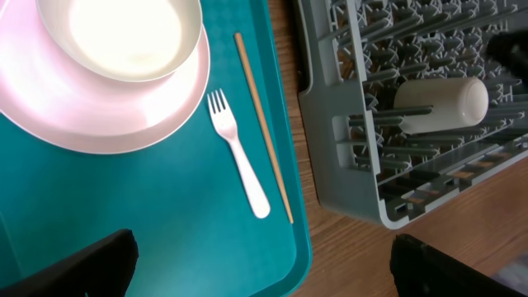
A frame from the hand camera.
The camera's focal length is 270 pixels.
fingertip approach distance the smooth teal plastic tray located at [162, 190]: 16 cm
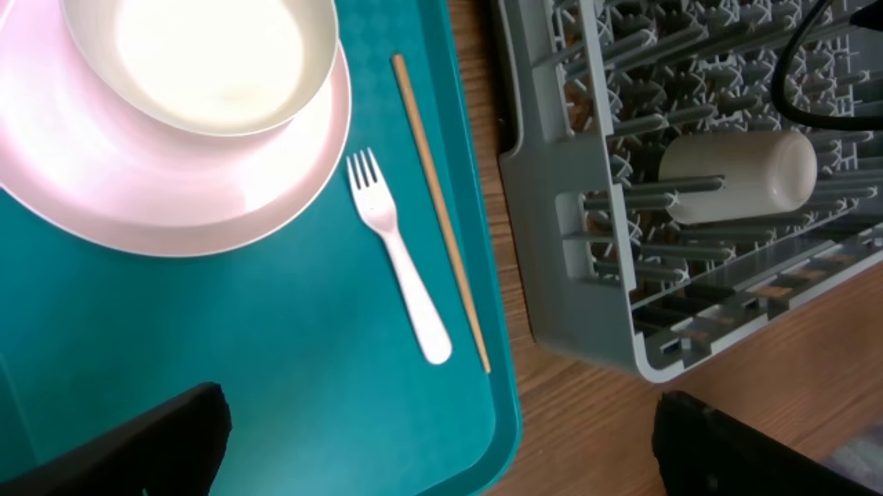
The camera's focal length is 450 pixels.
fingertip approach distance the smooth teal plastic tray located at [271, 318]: 16 cm
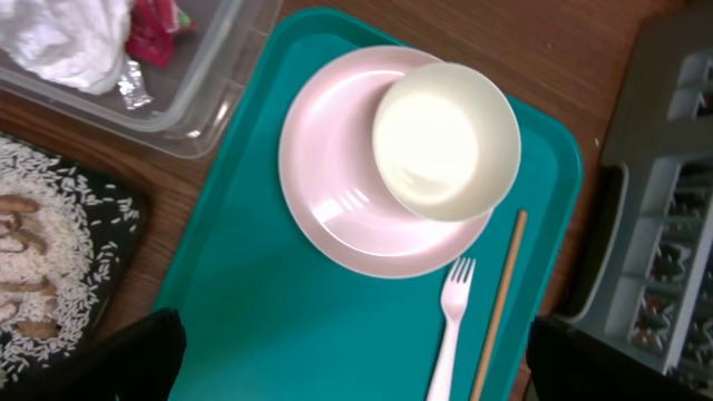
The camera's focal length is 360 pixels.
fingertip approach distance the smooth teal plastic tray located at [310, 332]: 15 cm
